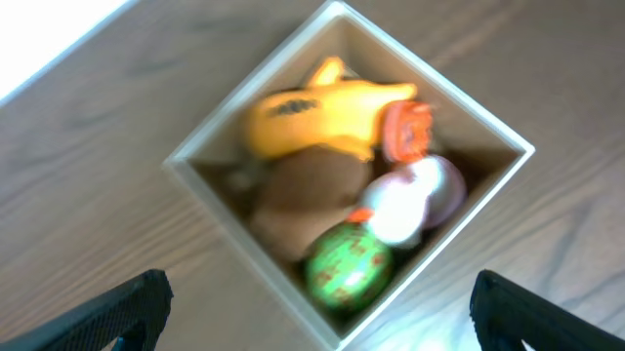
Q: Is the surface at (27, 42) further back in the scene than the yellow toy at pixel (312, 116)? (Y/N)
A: Y
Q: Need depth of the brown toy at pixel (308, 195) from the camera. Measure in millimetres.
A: The camera is 248 millimetres from the brown toy at pixel (308, 195).
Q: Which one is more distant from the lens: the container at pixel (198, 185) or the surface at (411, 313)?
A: The surface at (411, 313), it's more distant.
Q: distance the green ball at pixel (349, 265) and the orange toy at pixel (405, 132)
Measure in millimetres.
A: The distance is about 117 millimetres.
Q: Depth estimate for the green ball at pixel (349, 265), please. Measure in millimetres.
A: Estimated at 229 millimetres.
